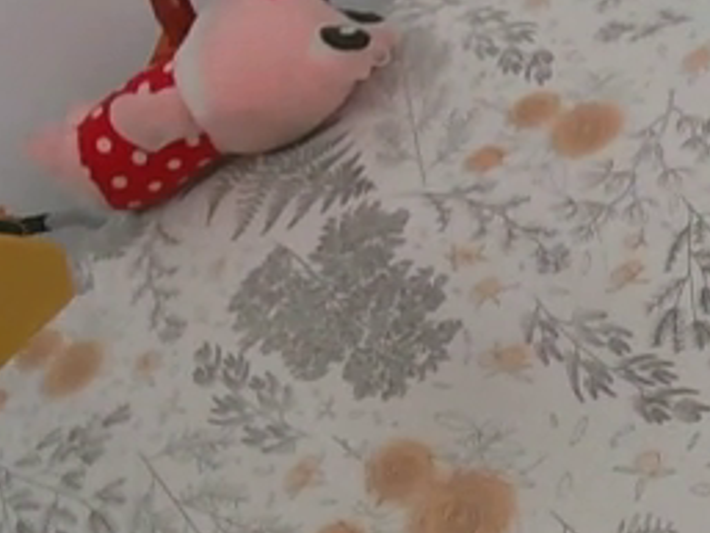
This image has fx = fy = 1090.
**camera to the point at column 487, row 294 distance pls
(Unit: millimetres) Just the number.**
502

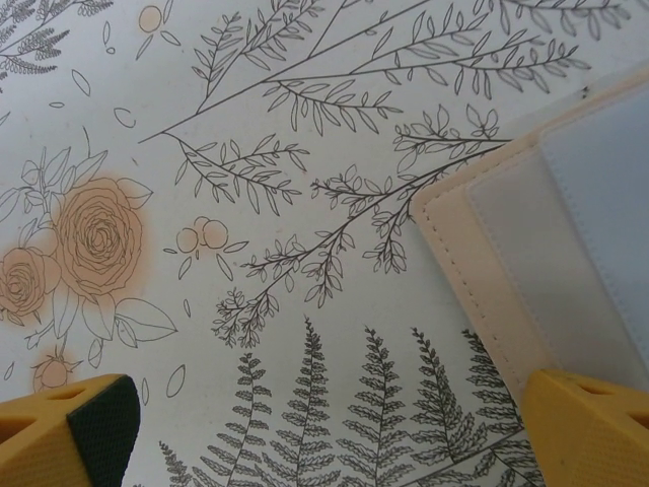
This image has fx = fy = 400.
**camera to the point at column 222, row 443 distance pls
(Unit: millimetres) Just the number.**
125

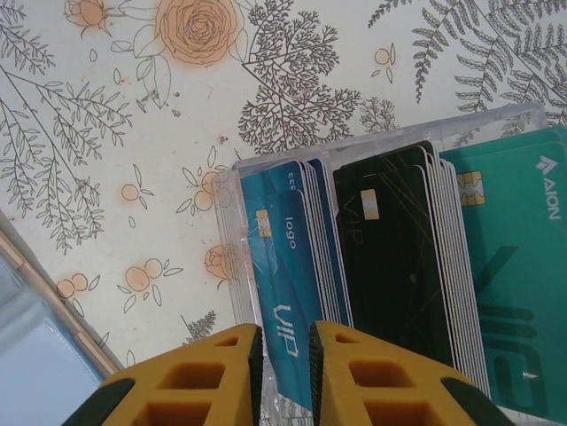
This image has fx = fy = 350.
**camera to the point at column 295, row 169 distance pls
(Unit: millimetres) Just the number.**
121

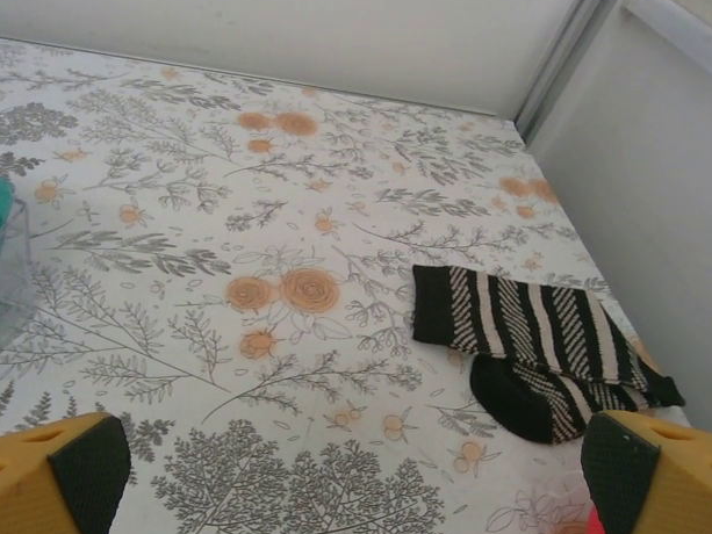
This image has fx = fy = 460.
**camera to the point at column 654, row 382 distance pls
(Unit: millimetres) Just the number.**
311

